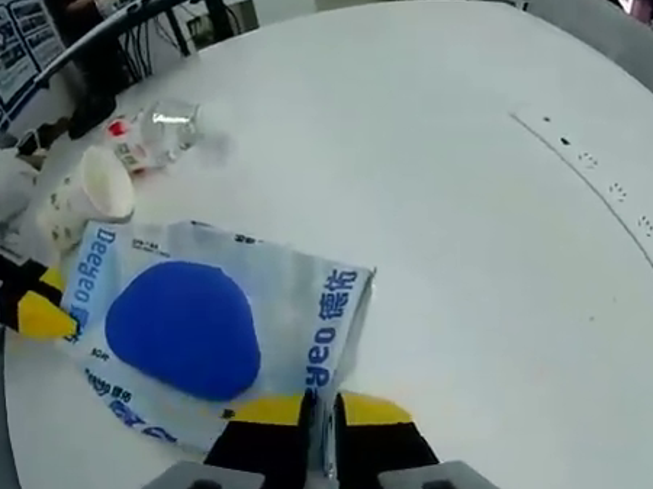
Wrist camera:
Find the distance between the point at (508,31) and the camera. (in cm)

40.0 cm.

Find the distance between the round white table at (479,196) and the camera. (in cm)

19.1 cm.

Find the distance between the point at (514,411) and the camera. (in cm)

11.7 cm.

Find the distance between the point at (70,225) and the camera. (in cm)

17.9 cm.

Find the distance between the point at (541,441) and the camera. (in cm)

10.4 cm.

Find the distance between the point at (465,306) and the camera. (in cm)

15.2 cm.

